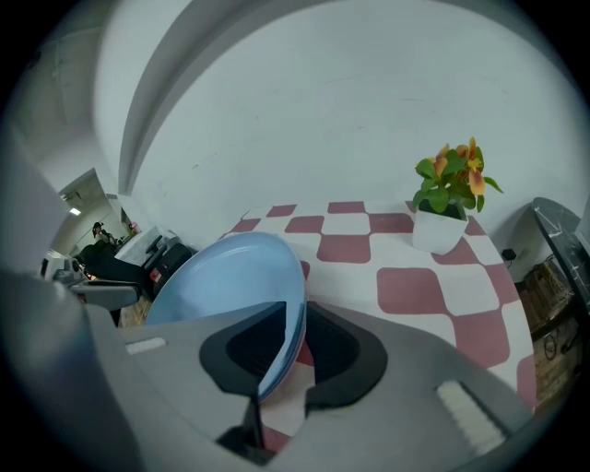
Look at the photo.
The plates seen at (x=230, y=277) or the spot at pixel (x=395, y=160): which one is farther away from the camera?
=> the spot at pixel (x=395, y=160)
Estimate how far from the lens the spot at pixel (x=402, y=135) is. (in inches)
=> 10.9 inches
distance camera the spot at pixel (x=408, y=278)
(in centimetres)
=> 14.2 centimetres
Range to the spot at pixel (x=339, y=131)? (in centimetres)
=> 33.2 centimetres
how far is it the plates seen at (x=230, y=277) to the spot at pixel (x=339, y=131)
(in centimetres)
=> 43.7 centimetres
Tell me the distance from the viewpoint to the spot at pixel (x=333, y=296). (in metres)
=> 0.159 metres
